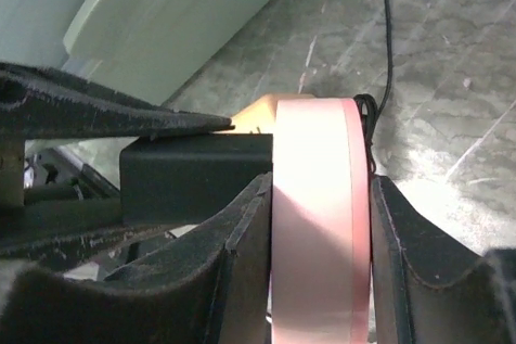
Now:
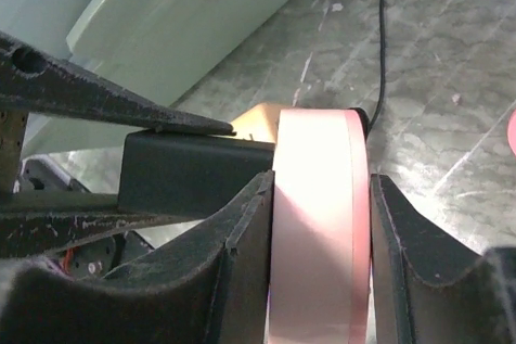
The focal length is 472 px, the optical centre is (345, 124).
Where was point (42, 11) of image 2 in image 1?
[35, 13]
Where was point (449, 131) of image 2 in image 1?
[460, 117]
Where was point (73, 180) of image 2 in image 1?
[85, 166]
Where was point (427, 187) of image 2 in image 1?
[439, 173]
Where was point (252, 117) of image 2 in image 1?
[255, 110]
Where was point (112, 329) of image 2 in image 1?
on the gripper
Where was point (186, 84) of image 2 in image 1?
[190, 70]
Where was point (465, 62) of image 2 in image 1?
[475, 45]
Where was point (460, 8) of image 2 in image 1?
out of view
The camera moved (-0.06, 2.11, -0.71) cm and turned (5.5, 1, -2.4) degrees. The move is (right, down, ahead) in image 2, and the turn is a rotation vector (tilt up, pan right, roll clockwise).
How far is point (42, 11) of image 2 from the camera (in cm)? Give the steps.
Same point in image 1: (35, 13)
Lens distortion: small
Without the rotation = (35, 13) rotated by (-5.5, -1, 2.4) degrees = (33, 46)
Disparity in y = 46 - 11 = 35 px
Pixels from centre = 46 - 124 = -78 px
Depth = (focal length * move down - pixels from centre * move ahead) / disparity = (472 * 2.11 - (-78) * (-0.71)) / 35 = (995.92 - 55.38) / 35 = 940.54 / 35 = 26.9 cm
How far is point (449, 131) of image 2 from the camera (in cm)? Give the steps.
Same point in image 1: (460, 117)
Lens distortion: small
Without the rotation = (460, 117) rotated by (-5.5, -1, 2.4) degrees = (451, 167)
Disparity in y = 167 - 131 = 36 px
Pixels from centre = 167 - 124 = 43 px
Depth = (focal length * move down - pixels from centre * move ahead) / disparity = (472 * 2.11 - 43 * (-0.71)) / 36 = (995.92 - (-30.53)) / 36 = 1026.45 / 36 = 28.5 cm
